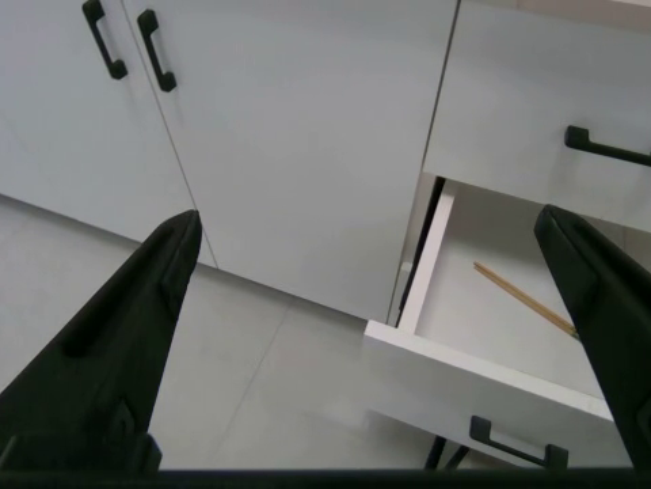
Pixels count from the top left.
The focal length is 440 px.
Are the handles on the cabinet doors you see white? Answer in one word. No
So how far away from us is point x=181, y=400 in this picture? Depth: 92.2 cm.
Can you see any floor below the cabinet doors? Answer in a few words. Yes, a pale floor.
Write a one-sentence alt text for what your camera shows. White cabinets with black handles stand beside an open drawer holding a thin, tan stick-like object, seen between two black gripper fingers.
